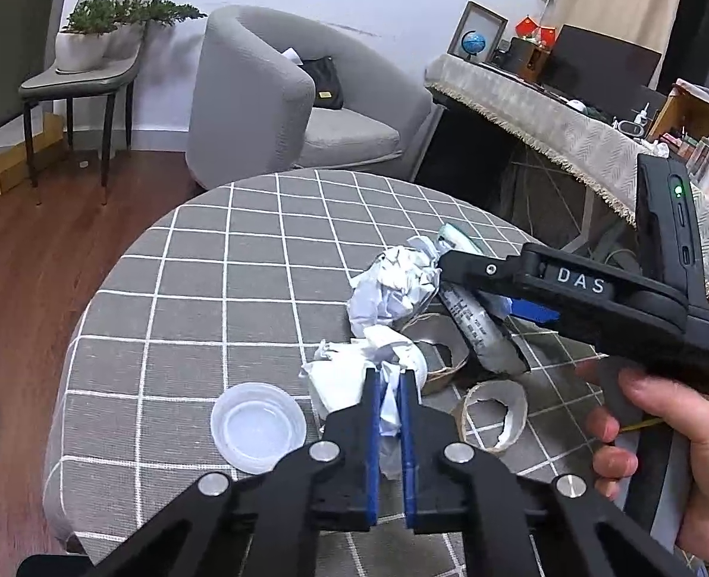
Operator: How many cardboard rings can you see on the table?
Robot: I can see two cardboard rings.
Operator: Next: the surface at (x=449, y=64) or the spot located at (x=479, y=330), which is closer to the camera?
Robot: spot located at (x=479, y=330)
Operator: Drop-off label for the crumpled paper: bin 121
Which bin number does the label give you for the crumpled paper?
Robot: Bin 121
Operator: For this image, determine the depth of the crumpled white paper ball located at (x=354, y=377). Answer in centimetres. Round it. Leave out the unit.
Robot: 12
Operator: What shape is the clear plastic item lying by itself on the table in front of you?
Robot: It is round.
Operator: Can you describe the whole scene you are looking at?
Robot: I see a room with a cloth-covered table in front of me, holding crumpled paper, cardboard rings, a squeezed tube and a clear plastic piece. A hand on the right is holding a black device marked DAS. Behind the table are an armchair, some potted plants on a chair and a desk with a screen on it.
